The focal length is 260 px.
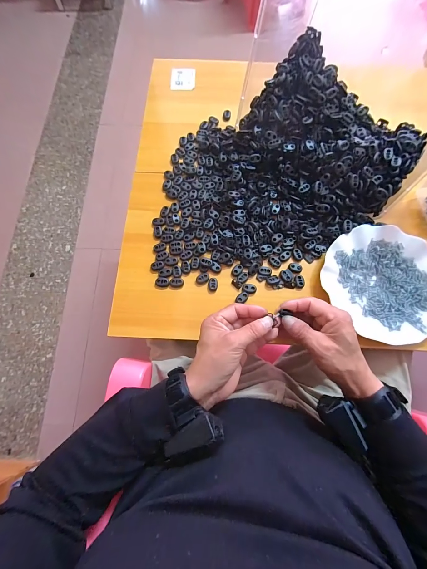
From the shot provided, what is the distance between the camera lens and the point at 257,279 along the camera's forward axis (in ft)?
1.357

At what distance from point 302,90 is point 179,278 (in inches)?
14.38

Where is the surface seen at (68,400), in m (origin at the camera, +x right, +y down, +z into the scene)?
(-0.447, 0.357, 0.798)

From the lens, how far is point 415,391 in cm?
91.9

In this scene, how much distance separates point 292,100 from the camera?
42.4cm

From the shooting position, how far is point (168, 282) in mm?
409

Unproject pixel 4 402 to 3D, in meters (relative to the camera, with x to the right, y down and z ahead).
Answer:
(-0.650, 0.367, 0.806)

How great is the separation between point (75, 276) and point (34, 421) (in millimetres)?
470

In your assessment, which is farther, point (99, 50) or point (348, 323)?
point (99, 50)

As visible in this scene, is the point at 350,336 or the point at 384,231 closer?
the point at 350,336

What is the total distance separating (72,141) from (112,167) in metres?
0.219

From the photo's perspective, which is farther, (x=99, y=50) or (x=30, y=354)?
(x=99, y=50)

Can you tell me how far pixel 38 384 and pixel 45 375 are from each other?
0.103 feet

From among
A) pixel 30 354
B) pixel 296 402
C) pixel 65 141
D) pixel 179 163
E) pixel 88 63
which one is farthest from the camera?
pixel 88 63

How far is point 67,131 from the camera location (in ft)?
3.808

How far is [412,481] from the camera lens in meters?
0.286

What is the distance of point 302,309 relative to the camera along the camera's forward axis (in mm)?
345

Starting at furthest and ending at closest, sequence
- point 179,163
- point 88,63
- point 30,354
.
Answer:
point 88,63 > point 30,354 > point 179,163

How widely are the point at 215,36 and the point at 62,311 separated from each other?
173.3cm

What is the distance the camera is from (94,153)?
110.3 centimetres

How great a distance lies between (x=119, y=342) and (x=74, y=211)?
0.588m

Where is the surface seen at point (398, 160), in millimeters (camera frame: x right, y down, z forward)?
(278, -187, 391)

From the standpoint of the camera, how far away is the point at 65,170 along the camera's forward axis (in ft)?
3.586
